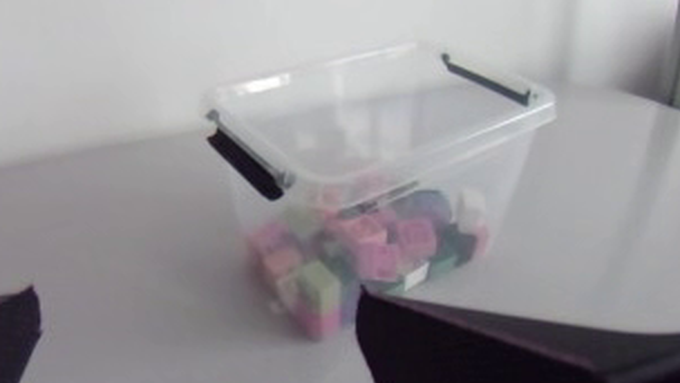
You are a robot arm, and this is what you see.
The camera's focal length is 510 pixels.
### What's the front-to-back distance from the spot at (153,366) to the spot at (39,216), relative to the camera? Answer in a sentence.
The front-to-back separation from the spot at (153,366) back to the spot at (39,216) is 15.7 cm.

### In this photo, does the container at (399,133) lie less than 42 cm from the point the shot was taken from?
Nope

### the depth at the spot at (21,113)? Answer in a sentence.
The spot at (21,113) lies at roughly 60.6 cm from the camera.

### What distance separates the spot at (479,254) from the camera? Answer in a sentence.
The range from the camera to the spot at (479,254) is 52.3 cm.

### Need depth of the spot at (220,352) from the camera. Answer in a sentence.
The camera is separated from the spot at (220,352) by 40.2 cm.

